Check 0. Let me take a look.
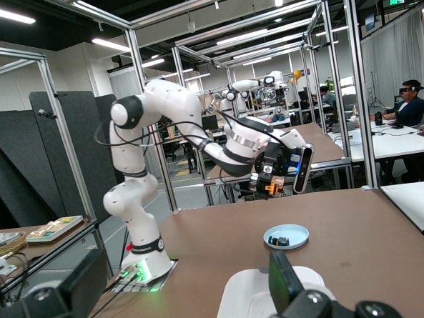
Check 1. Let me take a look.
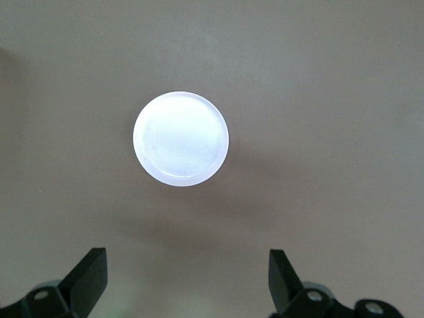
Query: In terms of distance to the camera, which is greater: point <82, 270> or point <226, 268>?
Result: Point <226, 268> is further.
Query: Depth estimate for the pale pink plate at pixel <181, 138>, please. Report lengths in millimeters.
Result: It's 543mm away.
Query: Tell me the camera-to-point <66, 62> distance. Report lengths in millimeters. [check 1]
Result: Somewhere near 520mm.
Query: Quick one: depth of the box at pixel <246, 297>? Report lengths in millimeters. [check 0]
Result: Looks like 648mm.
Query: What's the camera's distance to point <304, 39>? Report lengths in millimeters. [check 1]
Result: 501mm from the camera.
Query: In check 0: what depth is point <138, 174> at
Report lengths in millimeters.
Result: About 1048mm.
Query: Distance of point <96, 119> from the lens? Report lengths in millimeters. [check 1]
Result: Close to 543mm.
